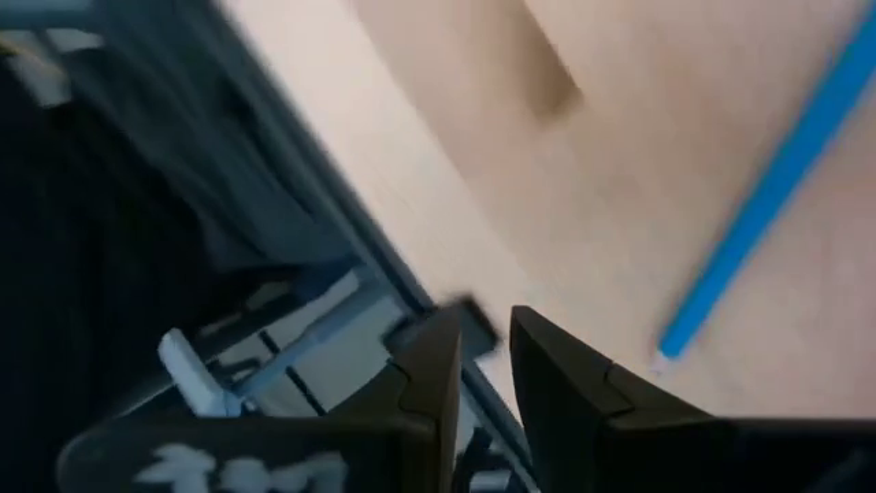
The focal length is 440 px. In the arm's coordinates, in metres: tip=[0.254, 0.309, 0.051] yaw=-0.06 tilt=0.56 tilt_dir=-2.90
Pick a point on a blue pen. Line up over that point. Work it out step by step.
Blue pen: pixel (841, 88)
Where the gripper would land: (551, 238)
Error right in the image ~ 0.059 m
Error up in the image ~ 0.053 m
Image right, in the arm's axes = (cos(yaw), sin(yaw)) = (cos(-0.06), sin(-0.06)) = (0.998, -0.060)
Image up, in the arm's axes = (-sin(yaw), cos(yaw)) = (0.060, 0.998)
Move = error right * image right + error up * image up = 0.059 * (0.998, -0.060) + 0.053 * (0.060, 0.998) = (0.062, 0.049) m
New position = tip + move = (0.254, 0.309) + (0.062, 0.049) = (0.316, 0.358) m
Length of the move = sqrt(0.062**2 + 0.049**2) = 0.079 m
Lined up to begin with (within 0.02 m)? 0.079 >= 0.02, so no
